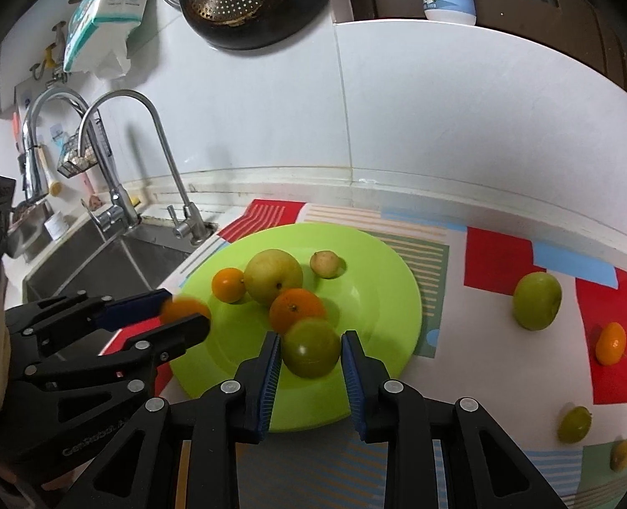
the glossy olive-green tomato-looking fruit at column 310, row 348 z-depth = 10.4 cm
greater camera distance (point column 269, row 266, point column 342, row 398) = Point column 269, row 266
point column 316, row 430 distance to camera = 13.6 cm
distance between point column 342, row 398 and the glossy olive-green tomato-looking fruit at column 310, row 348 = 6.3 cm
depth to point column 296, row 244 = 27.6 cm
